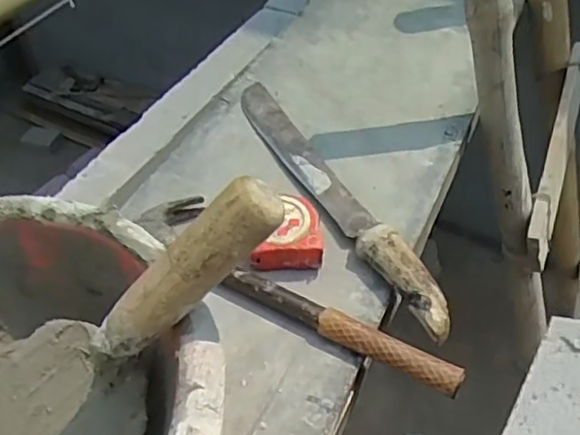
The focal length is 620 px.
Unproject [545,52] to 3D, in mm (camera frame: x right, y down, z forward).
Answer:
(417, -268, 1010)

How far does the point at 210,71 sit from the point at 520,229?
56.7cm

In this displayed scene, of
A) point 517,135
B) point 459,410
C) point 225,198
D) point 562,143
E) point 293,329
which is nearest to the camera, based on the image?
point 225,198

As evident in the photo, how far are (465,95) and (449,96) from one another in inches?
0.85

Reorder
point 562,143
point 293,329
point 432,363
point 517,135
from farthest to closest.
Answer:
1. point 562,143
2. point 517,135
3. point 293,329
4. point 432,363

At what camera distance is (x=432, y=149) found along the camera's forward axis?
2.396ft

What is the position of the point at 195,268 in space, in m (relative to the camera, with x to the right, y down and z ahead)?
(-0.047, 0.026, 0.312)

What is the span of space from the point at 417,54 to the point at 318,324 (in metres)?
0.488

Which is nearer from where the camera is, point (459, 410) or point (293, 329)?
point (293, 329)

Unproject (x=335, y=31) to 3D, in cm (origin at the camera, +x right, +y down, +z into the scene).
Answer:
(6.9, -28.1, 93.6)

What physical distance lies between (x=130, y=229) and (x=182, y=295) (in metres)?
0.095

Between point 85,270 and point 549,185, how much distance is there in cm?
68.2

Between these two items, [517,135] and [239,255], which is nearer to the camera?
[239,255]

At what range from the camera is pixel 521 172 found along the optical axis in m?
0.799

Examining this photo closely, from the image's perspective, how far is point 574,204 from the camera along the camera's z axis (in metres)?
1.209

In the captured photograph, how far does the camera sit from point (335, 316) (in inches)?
21.57

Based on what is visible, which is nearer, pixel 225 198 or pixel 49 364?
pixel 225 198

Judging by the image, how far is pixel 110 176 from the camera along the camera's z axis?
87.4cm

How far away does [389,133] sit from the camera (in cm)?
76.1

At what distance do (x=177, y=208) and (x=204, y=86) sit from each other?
43.7cm

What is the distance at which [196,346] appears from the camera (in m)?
0.335

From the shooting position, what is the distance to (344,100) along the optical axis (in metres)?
0.816

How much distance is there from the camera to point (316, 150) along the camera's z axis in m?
0.725
